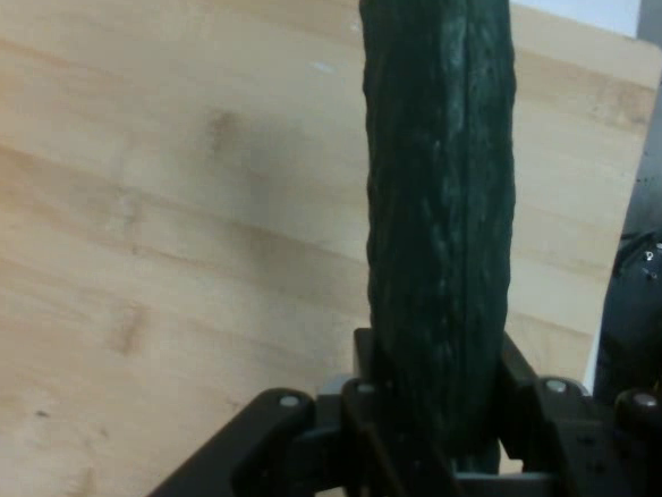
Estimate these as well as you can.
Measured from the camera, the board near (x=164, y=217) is 31cm away.
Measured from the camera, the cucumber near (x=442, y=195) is 14cm away.
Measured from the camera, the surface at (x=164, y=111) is 32cm away.
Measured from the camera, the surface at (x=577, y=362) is 31cm away.
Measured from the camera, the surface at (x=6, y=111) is 31cm away.
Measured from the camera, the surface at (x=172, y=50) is 32cm away.
